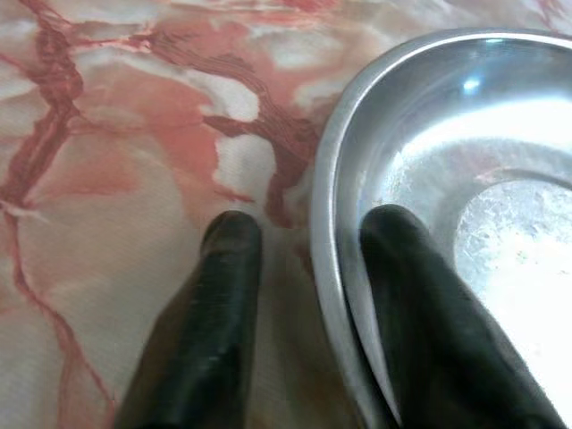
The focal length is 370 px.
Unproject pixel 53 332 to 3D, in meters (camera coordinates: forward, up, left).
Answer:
(0.089, -0.029, 0.059)

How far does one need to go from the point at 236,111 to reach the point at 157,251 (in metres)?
0.065

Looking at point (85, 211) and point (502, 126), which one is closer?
point (85, 211)

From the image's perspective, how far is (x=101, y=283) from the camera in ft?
0.320

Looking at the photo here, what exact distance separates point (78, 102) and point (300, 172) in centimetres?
8.4

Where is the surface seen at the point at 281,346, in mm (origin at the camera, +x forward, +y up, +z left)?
(94, -34, 2)

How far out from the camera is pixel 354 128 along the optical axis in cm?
12.2

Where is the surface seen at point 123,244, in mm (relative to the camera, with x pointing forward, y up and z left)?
(104, -8, 48)

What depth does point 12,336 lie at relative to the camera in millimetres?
87

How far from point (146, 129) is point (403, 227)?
9.5 cm

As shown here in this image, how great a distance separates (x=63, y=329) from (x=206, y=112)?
87 mm

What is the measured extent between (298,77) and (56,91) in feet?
0.309

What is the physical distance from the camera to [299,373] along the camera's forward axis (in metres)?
0.091

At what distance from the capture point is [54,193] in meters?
0.109

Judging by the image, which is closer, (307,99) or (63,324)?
(63,324)

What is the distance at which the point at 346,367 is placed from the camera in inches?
2.99

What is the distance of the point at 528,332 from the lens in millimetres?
109

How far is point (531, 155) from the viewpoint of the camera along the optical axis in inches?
5.87

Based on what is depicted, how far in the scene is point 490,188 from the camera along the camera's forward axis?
0.137 meters

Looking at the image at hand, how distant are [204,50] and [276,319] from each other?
4.77 inches

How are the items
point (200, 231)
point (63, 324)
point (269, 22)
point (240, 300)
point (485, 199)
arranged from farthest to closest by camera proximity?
point (269, 22) → point (485, 199) → point (200, 231) → point (63, 324) → point (240, 300)

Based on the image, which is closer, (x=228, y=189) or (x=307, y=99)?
(x=228, y=189)

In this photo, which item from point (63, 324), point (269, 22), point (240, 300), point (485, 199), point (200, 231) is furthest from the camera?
point (269, 22)
